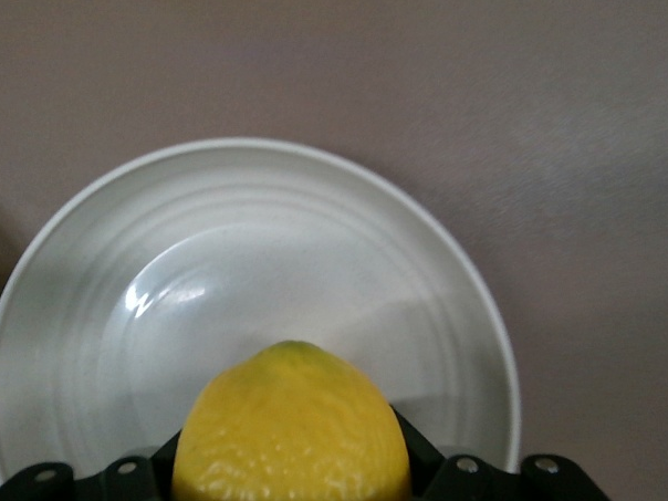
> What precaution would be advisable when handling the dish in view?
Avoid knocking or dropping it.
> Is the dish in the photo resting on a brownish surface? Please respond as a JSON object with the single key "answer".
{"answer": "yes"}
> Say the depth of pixel (58, 118).
approximately 174 mm
> Say the depth of the lemon at (293, 436).
approximately 103 mm
> From the camera, how far is pixel (0, 105)?
approximately 176 mm
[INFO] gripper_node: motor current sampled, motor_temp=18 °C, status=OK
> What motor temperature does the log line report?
The log line reports a motor temperature of 18 °C.
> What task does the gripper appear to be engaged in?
Picking or placing a lemon.
